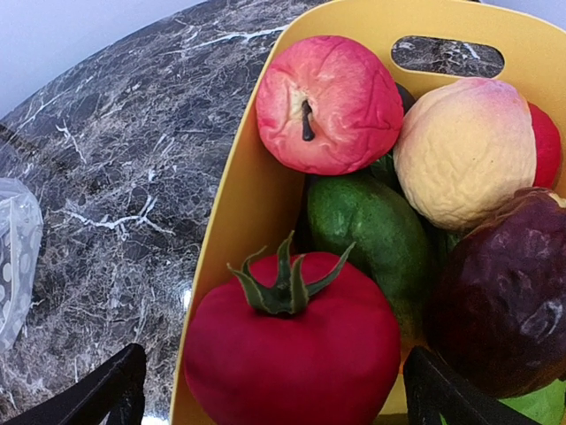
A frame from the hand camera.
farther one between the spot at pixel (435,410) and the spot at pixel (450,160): spot at pixel (450,160)
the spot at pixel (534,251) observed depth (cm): 7.5
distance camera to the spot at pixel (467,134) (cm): 10.3
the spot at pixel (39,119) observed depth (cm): 45.4
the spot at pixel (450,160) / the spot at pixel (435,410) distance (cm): 9.4
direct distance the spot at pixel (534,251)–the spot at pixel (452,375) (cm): 5.0
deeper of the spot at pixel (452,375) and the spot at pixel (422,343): spot at pixel (422,343)
